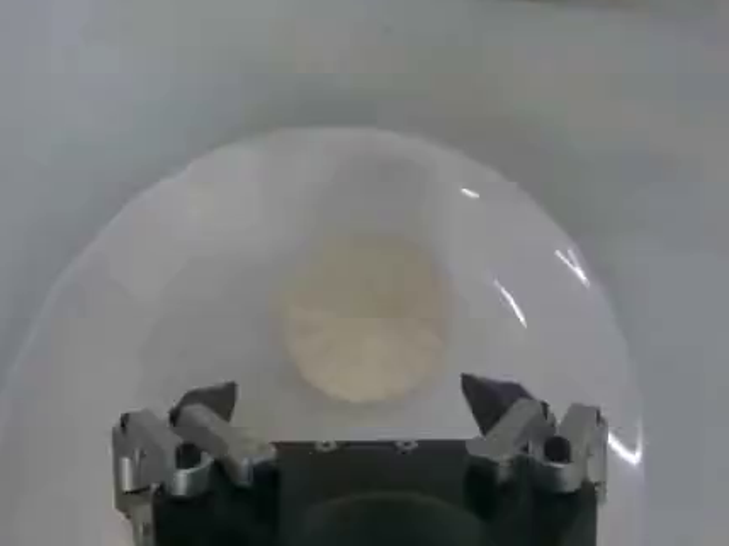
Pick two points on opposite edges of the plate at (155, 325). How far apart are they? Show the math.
Physical size ≈ 28.8 cm
Edge pixels: (24, 345), (624, 345)
Size in the image = 624 − 24 = 600 px
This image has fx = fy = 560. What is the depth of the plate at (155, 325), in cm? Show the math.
Depth = focal length × physical size ÷ size in the image = 560 × 28.8 ÷ 600 = 26.9 cm
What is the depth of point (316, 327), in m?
0.27
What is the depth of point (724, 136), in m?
0.35
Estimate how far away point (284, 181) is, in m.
0.26
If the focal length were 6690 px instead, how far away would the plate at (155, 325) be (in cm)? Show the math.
Depth = focal length × physical size ÷ size in the image = 6690 × 28.8 ÷ 600 = 321.1 cm
